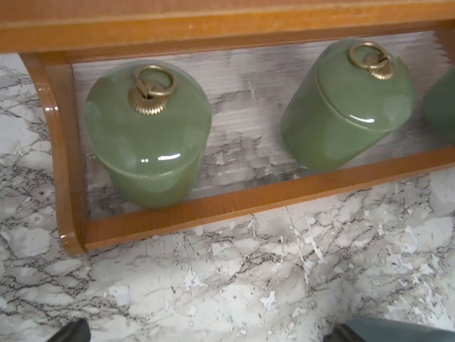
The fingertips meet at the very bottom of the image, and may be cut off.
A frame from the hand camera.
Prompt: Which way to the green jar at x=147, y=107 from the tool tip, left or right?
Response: I'm going with left.

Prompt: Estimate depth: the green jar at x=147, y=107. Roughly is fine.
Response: Roughly 14 cm.

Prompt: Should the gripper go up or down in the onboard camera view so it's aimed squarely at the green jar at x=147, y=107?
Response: Nudge it up.

